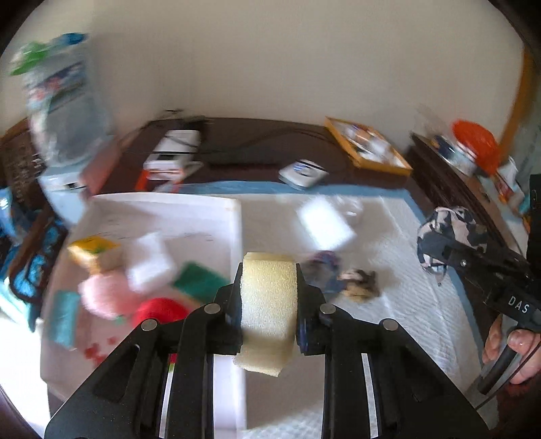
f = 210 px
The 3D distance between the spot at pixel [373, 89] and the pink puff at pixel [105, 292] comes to 0.903 metres.
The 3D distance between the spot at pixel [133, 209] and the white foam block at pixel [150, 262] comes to 0.132 metres.
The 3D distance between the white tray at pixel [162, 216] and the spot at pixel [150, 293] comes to 0.141 metres.
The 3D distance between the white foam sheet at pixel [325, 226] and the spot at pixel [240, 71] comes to 0.558 metres.
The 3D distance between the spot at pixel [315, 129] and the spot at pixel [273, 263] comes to 0.663 metres.
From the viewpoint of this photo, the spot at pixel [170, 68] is 0.470 metres away.
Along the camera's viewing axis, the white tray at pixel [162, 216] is 0.297 metres out.
